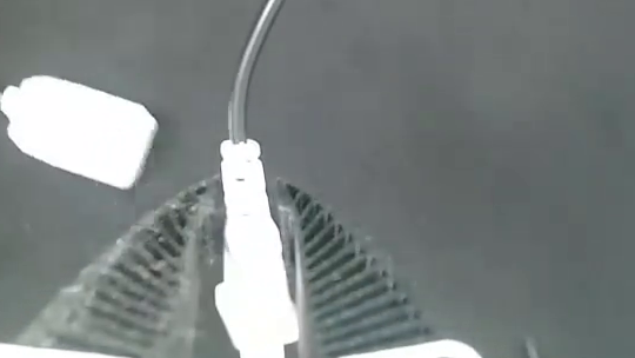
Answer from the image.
Q: Give me the longest visible dimension of the white rectangular plastic block seen at <80, 130>. Roughly is fine.
A: 6 centimetres.
Q: Please work out how wide the white rectangular plastic block seen at <80, 130> is. Roughly is fine.
A: 4 centimetres.
Q: Quick check: how far is the slim white plastic plug seen at <251, 283> from the white rectangular plastic block seen at <80, 130>? Roughly is fine.
A: 13 centimetres.
Q: Which sits closer to the camera, the slim white plastic plug seen at <251, 283> or the white rectangular plastic block seen at <80, 130>, in this frame?
A: The slim white plastic plug.
